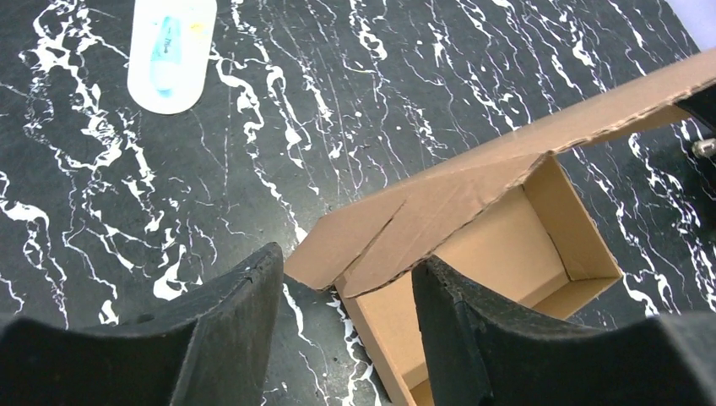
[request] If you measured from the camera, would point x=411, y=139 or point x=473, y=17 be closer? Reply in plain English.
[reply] That would be point x=411, y=139.
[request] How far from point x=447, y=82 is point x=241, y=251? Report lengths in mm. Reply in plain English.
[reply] Around 315 mm, point to point.
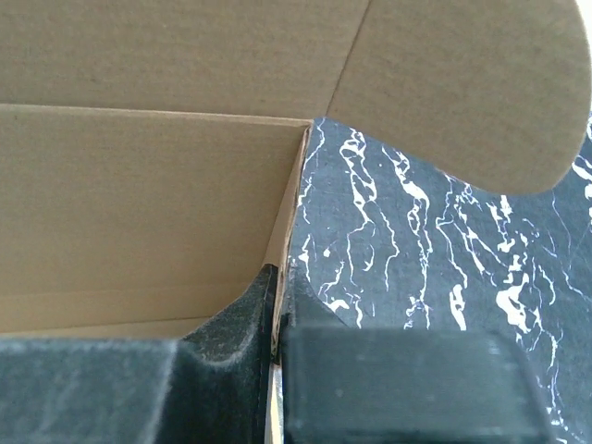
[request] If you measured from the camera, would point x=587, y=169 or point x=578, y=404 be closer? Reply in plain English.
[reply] That would be point x=578, y=404.
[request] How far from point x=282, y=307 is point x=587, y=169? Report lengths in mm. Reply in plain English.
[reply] Around 511 mm, point to point.
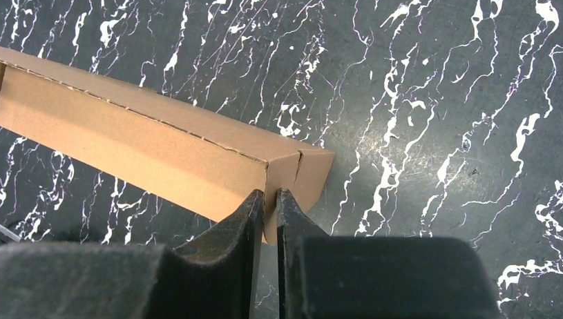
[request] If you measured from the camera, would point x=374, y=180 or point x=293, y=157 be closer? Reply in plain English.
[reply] That would be point x=293, y=157.
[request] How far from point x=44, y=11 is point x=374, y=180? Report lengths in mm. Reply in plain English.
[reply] Around 563 mm, point to point.
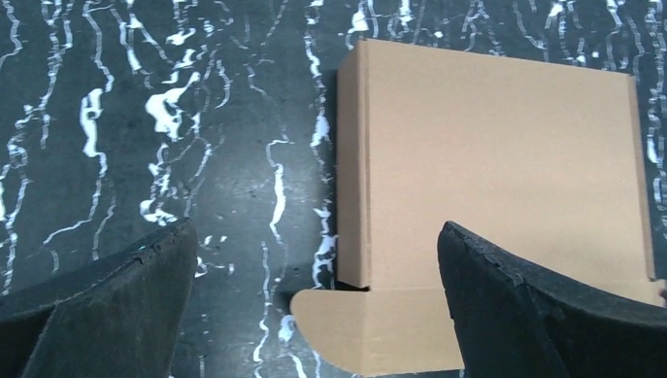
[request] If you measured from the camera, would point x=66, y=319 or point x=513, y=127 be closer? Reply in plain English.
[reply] That would be point x=66, y=319.
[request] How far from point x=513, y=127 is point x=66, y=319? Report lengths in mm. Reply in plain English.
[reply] Around 331 mm, point to point.
